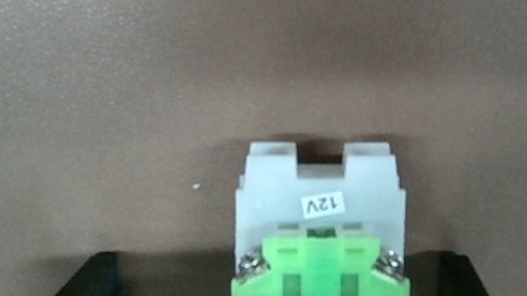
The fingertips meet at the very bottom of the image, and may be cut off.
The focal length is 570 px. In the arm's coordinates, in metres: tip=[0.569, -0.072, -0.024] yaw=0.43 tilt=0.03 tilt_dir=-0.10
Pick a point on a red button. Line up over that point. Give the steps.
Red button: at (319, 280)
Where the gripper would land: (280, 289)
Offset right in the picture ≈ 0.011 m
Offset up in the picture ≈ 0.024 m
Picture right, in the arm's axes = (cos(yaw), sin(yaw)) = (cos(0.43), sin(0.43)) = (0.909, 0.417)
Picture up, in the arm's axes = (-sin(yaw), cos(yaw)) = (-0.417, 0.909)
Move = offset right × picture right + offset up × picture up = 0.011 × (0.909, 0.417) + 0.024 × (-0.417, 0.909) = (0.000, 0.026) m
Target = tip + move = (0.569, -0.072) + (0.000, 0.026) = (0.569, -0.046) m
Length of the move = √(0.000² + 0.026²) = 0.026 m
Lined up before the move (within 0.02 m)? 0.026 ≥ 0.02, so no
